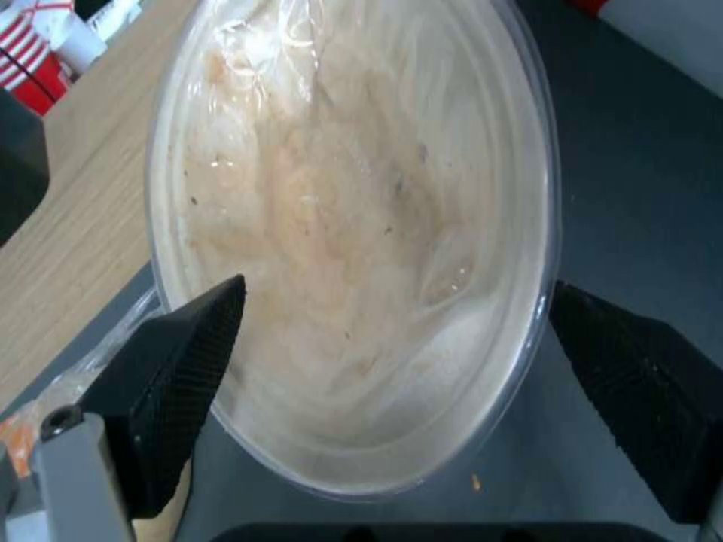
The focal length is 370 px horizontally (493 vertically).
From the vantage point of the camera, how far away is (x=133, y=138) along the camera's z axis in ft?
1.047

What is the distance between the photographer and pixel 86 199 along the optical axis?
1.036 feet

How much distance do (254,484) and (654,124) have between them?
22.4 cm

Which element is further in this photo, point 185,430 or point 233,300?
point 233,300

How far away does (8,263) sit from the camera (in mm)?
329

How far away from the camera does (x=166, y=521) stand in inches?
6.97

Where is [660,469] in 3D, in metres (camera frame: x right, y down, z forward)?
(0.064, 0.032, 0.079)

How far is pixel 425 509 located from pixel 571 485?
0.182 feet

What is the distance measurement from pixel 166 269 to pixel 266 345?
1.89 inches

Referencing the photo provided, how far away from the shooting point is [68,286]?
28.6cm

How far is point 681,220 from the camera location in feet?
0.483

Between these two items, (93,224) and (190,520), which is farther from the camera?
(93,224)

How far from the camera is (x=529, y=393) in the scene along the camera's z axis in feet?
0.489

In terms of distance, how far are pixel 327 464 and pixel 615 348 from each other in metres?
0.080

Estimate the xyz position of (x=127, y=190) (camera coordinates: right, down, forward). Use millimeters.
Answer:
(-193, -50, 297)

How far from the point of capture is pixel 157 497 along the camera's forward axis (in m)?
0.076

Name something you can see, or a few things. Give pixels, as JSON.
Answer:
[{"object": "clear lidded round bowl", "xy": [353, 248]}]

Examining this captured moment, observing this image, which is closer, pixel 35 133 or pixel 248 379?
pixel 248 379
